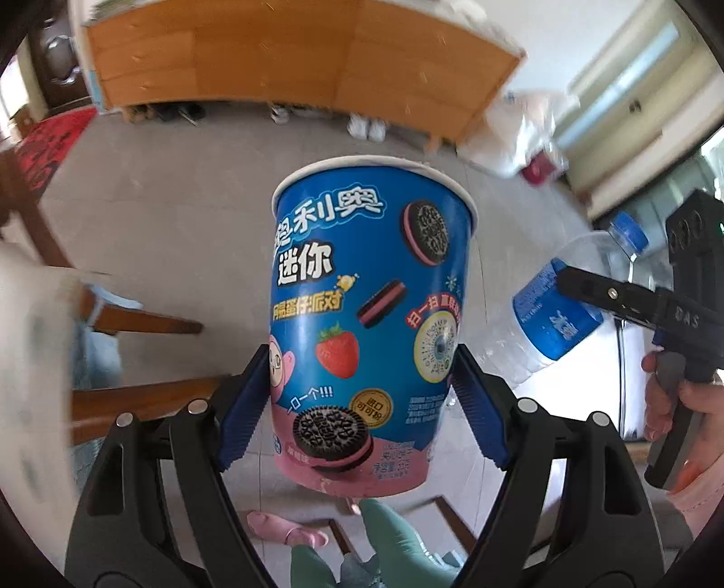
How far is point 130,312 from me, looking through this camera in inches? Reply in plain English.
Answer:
From the viewpoint of this photo, point 130,312 is 15.2 inches away.
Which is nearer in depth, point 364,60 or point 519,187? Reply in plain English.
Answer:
Of point 364,60 and point 519,187, the shallower in depth is point 364,60.
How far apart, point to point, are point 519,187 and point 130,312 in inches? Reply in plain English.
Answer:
The segment joining point 519,187 and point 130,312 has a length of 68.9 inches.
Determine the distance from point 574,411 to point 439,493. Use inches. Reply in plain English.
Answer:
The straight-line distance between point 574,411 and point 439,493 is 32.8 inches.
